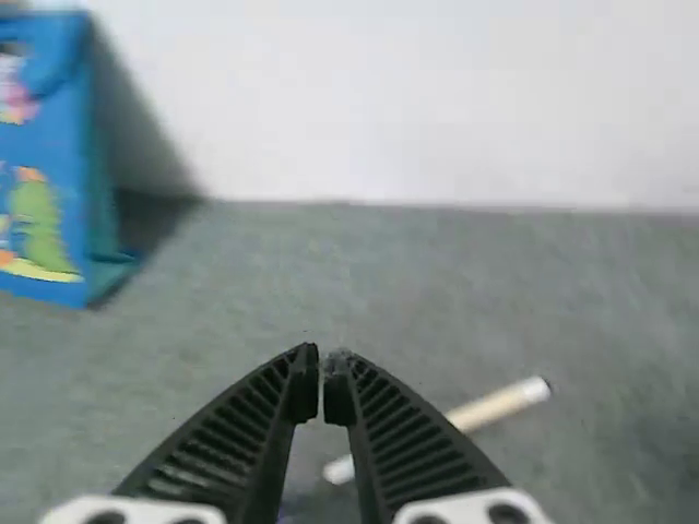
<question>From this vantage point, how far off is the pale pen near [486, 413]?
1) 19.4 cm
2) 29.8 cm
3) 45.6 cm
4) 12.7 cm</question>
<answer>2</answer>
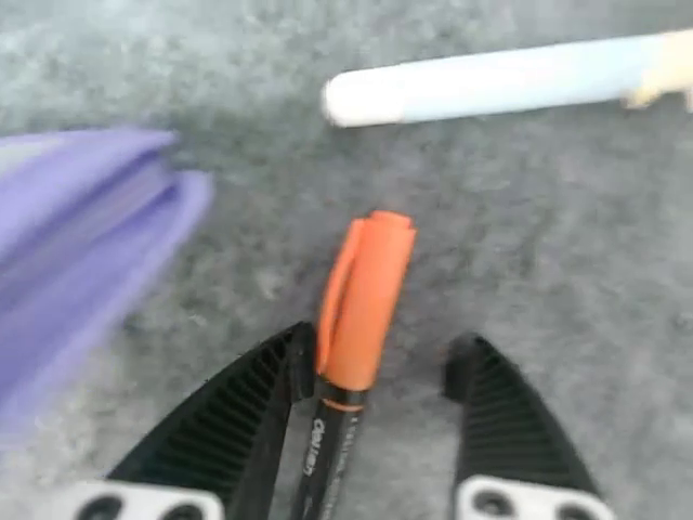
<question>From this vantage point, how far off is the orange-capped black pen near [357, 304]?
1) 34.4 cm
2) 11.1 cm
3) 6.3 cm
4) 19.5 cm</question>
<answer>2</answer>
